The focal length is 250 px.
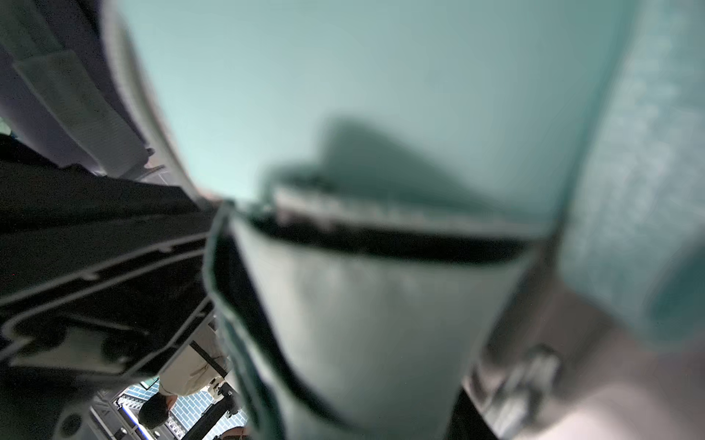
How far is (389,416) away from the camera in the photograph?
56 millimetres

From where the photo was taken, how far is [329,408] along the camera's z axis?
56 mm

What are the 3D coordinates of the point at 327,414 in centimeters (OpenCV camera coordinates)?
(-0.8, 4.3, 5.7)

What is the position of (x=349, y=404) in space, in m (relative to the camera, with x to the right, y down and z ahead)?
(-0.003, 0.040, 0.056)

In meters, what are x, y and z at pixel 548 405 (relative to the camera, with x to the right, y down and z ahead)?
(0.067, 0.065, 0.090)

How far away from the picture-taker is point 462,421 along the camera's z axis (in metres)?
0.060

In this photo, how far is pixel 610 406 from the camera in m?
0.075

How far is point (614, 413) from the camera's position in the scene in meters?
0.076

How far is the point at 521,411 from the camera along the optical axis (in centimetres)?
9.9

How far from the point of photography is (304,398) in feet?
0.190

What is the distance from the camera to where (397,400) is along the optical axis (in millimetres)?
56

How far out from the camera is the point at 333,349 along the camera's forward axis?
54 millimetres
